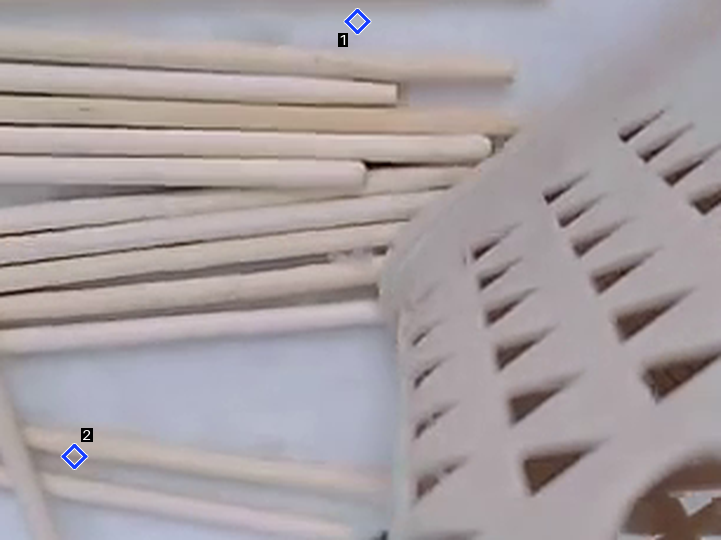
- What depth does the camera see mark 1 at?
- 19.9 cm
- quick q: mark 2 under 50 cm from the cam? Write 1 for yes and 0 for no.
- 1
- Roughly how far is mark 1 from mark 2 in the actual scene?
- 10.5 cm
